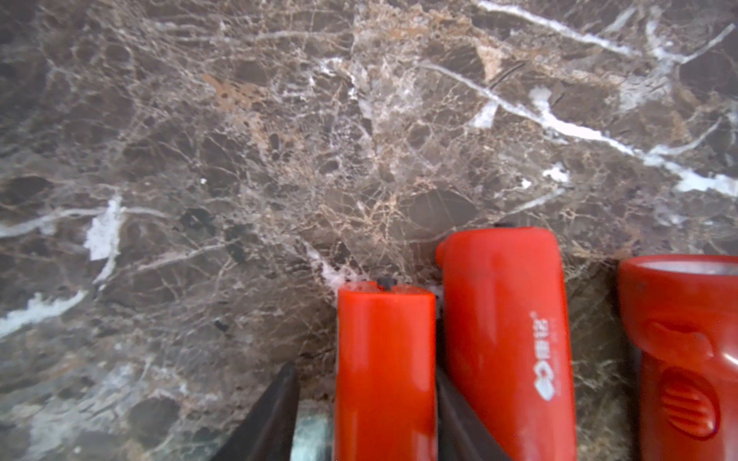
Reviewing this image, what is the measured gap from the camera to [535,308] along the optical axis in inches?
2.80

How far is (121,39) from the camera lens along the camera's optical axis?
9.2 cm

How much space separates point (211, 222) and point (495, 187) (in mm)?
114

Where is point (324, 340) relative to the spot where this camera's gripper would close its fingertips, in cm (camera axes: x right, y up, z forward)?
(-1.4, 1.1, 0.3)

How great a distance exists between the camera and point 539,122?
0.373ft

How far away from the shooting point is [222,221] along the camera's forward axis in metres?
0.095

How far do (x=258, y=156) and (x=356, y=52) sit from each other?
5.5cm

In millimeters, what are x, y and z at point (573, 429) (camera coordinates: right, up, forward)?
(59, -52, 72)

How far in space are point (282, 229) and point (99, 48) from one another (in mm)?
87

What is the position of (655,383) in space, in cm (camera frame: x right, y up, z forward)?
(11.4, -5.6, 10.0)

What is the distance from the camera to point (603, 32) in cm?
11.9

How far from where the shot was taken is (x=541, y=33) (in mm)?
115

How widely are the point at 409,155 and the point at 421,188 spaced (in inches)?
0.53

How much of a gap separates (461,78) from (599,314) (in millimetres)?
115

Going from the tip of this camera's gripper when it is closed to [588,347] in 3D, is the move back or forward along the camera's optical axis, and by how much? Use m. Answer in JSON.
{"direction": "forward", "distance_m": 0.018}

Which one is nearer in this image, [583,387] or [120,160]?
[120,160]

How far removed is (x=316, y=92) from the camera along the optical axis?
0.101m

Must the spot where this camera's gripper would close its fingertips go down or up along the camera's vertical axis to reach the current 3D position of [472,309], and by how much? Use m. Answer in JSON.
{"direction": "up", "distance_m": 0.028}

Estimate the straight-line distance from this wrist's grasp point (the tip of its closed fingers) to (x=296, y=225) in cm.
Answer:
5.8

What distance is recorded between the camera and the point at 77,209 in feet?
0.291

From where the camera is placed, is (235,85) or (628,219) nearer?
(235,85)

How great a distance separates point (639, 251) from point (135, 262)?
0.209 m

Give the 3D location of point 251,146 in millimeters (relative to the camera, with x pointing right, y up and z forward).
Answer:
(-41, 29, 97)

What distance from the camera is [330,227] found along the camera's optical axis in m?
0.100
